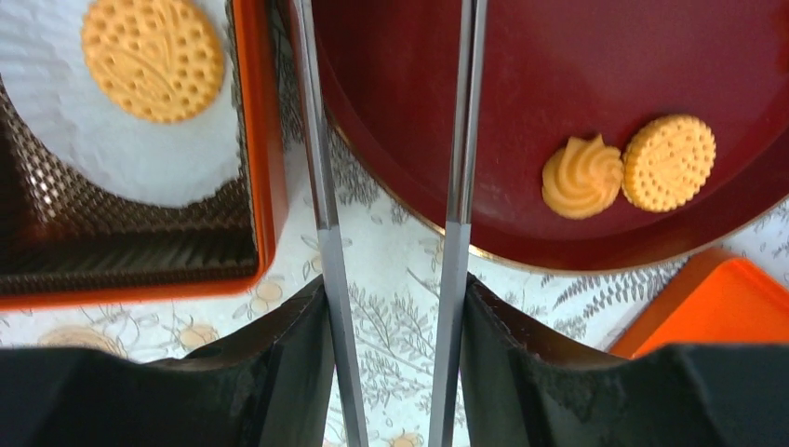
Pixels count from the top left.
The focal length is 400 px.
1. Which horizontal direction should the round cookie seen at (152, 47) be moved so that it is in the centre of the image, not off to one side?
right
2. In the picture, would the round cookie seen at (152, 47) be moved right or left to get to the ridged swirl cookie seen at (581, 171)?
right
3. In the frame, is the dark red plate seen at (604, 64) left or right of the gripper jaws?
right
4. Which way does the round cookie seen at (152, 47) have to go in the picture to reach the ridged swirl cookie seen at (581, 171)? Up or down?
down
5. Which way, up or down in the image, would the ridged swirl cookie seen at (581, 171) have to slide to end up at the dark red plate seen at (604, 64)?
up
